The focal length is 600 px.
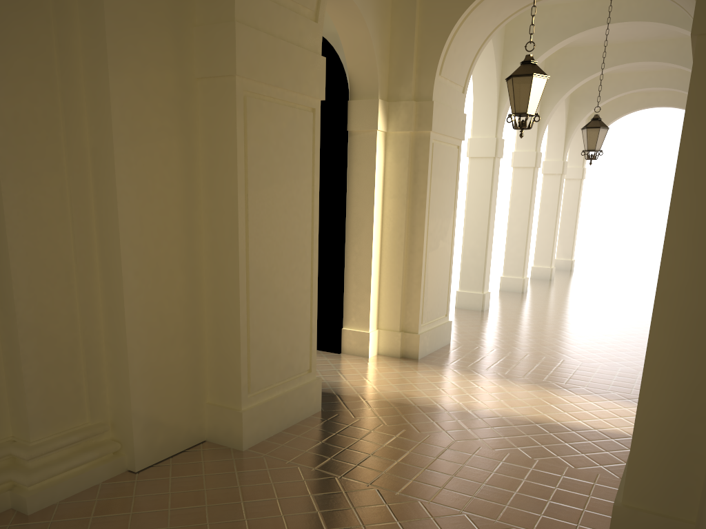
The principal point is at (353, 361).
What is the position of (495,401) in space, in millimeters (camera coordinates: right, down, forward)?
(1897, 540, 8043)

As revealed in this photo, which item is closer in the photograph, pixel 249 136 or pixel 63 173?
pixel 63 173

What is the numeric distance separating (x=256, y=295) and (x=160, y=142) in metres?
1.66

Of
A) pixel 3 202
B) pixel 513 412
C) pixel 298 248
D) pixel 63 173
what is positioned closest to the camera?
pixel 3 202

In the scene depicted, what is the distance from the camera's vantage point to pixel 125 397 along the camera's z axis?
5.50 metres

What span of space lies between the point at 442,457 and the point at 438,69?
19.7ft

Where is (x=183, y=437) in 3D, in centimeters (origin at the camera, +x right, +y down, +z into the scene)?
(-173, 78, 613)

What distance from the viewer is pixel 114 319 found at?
211 inches

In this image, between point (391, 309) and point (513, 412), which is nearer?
point (513, 412)

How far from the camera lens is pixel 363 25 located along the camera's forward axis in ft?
27.8

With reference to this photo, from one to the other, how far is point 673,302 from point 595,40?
1420 cm

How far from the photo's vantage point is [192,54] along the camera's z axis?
5.46 metres

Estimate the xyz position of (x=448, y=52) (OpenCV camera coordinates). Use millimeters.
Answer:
(1422, -4591, 8991)

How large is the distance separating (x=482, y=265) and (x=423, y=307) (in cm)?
509

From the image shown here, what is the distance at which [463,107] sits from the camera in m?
10.2

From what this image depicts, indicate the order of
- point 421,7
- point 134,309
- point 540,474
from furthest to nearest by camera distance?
point 421,7 → point 540,474 → point 134,309

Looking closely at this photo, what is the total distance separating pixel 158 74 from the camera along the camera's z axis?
517cm

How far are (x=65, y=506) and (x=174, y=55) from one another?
3.99 m

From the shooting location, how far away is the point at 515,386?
8706mm

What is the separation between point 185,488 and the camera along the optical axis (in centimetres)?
539

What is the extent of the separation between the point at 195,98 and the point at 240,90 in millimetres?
467

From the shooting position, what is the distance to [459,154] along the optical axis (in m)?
10.3

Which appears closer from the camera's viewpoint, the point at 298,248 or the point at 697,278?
the point at 697,278
